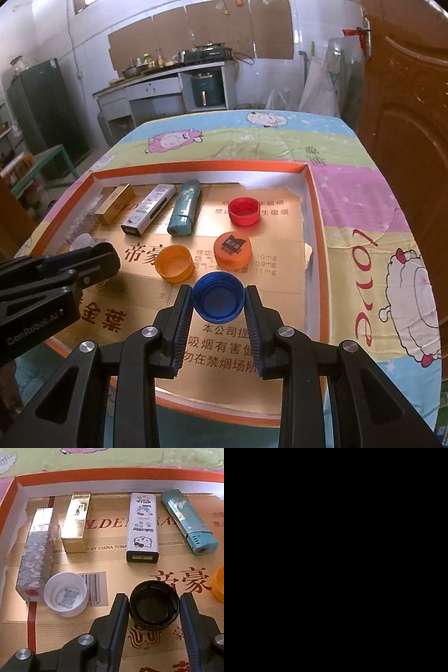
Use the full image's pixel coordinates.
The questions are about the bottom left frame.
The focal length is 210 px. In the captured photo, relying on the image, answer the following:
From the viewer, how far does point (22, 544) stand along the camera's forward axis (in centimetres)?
18.0

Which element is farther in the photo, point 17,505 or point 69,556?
point 17,505

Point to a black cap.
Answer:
[154,610]

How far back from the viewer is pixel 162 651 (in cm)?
12.8

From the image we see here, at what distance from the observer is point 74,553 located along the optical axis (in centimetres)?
17.3

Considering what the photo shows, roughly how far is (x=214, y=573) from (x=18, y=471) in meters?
0.276

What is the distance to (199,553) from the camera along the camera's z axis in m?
0.165

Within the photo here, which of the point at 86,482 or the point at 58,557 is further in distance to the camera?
the point at 86,482

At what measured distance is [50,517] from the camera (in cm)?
17.5

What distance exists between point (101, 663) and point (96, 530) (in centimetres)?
13.1

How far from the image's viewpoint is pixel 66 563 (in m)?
0.167

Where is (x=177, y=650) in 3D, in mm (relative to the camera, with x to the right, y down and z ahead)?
(41, 62, 127)

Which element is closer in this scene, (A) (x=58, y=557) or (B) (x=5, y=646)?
(B) (x=5, y=646)

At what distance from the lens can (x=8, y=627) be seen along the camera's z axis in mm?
137

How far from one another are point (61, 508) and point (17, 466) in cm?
13.9

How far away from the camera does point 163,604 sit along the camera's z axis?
5.19 inches

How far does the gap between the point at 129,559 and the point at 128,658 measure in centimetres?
7.4

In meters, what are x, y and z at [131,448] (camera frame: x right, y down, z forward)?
(0.023, -0.169, 0.290)
